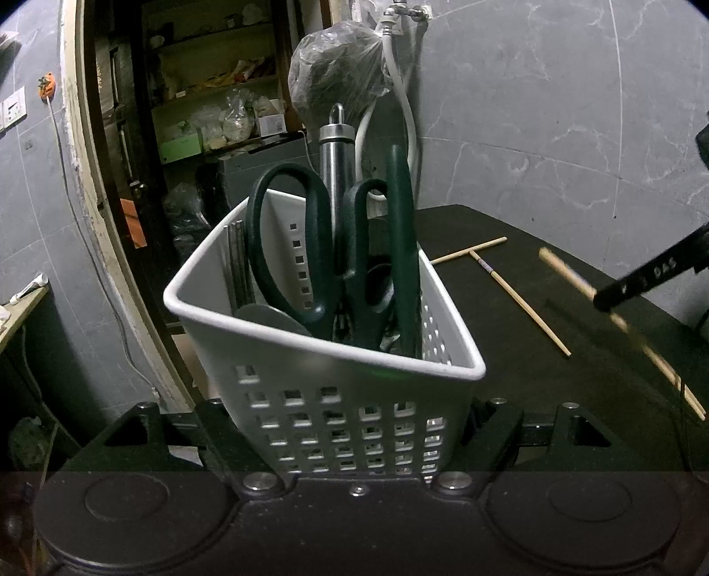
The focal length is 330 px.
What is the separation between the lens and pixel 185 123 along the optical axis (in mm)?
1566

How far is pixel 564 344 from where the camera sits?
28.9cm

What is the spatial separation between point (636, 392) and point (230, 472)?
1.072 feet

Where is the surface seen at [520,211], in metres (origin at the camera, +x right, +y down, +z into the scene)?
(0.301, -0.177, 0.542)

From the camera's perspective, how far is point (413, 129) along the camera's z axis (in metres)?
0.714

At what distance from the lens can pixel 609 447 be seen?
0.198 feet

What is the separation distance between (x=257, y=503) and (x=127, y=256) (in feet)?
3.230

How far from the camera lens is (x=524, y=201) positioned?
52.3 cm

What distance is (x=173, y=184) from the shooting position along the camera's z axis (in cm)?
166.2

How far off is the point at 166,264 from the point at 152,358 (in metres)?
0.767

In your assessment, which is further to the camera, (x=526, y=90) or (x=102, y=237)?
(x=102, y=237)

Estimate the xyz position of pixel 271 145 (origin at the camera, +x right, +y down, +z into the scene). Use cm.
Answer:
(-31.3, -58.7, 107.1)

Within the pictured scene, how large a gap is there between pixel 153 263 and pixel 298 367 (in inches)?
67.71

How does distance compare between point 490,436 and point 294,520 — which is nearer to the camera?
point 294,520

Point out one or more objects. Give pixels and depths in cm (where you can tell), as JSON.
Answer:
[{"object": "white perforated utensil basket", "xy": [337, 411], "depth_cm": 7.9}, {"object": "grey marbled wall", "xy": [553, 111], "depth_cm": 38.2}, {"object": "steel handle", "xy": [337, 150]}]

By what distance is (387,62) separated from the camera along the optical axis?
0.581 metres

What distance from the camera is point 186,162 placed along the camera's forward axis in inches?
64.20

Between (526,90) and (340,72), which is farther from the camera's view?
(340,72)
